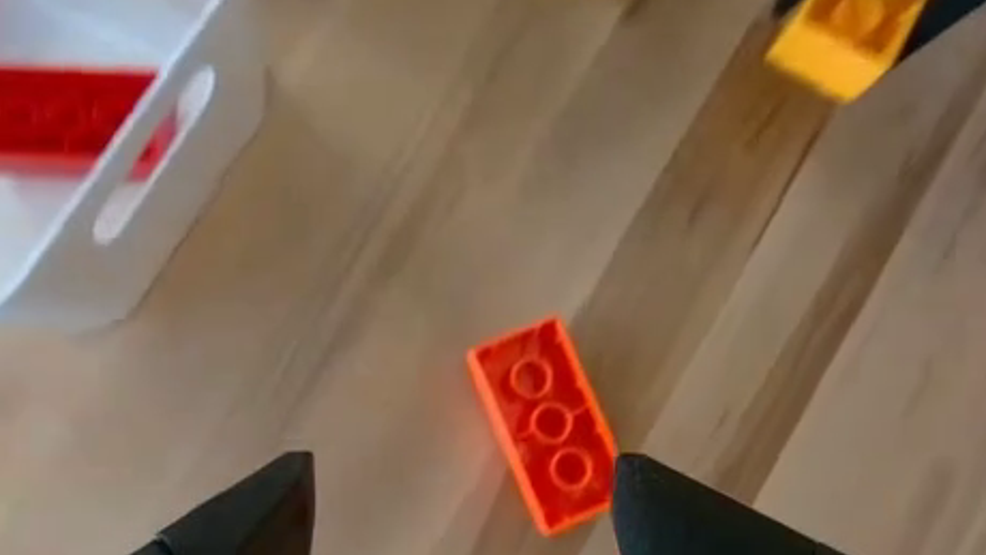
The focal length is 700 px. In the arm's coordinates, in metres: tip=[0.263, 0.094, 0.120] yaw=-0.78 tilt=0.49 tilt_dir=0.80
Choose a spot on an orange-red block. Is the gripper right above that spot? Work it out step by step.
Orange-red block: pixel (543, 423)
Going straight down, the gripper lands at: (446, 477)
Error right in the image: about 0.031 m
Error up in the image: about 0.017 m
Image right, in the arm's axes = (cos(yaw), sin(yaw)) = (cos(-0.78), sin(-0.78)) = (0.711, -0.703)
Image up, in the arm's axes = (-sin(yaw), cos(yaw)) = (0.703, 0.711)
Move = error right * image right + error up * image up = 0.031 * (0.711, -0.703) + 0.017 * (0.703, 0.711) = (0.034, -0.010) m
Goal = tip + move = (0.263, 0.094) + (0.034, -0.010) = (0.297, 0.084) m
Distance to move = sqrt(0.034^2 + (-0.010)^2) = 0.035 m
Lined up (within 0.02 m)? 0.035 >= 0.02, so no
